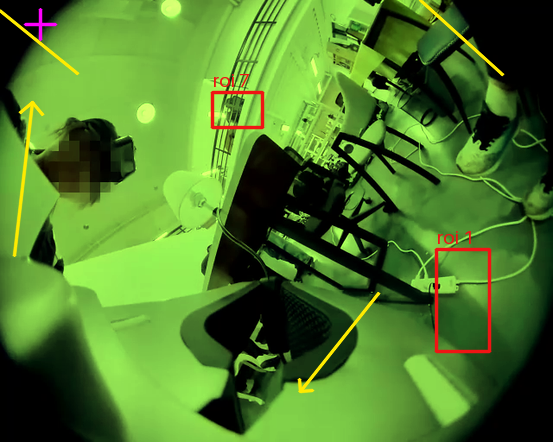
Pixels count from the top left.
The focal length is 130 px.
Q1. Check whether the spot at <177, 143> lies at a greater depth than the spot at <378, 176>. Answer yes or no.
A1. Yes.

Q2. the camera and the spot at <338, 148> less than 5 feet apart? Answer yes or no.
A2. Yes.

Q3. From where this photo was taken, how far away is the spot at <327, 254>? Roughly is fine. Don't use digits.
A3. One foot.

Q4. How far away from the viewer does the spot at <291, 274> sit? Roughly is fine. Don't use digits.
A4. Six feet.

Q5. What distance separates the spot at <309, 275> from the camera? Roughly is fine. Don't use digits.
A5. Five feet.

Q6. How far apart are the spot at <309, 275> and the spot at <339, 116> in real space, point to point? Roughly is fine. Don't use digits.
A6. Ten feet.

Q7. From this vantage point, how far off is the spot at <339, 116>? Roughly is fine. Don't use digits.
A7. Seven feet.

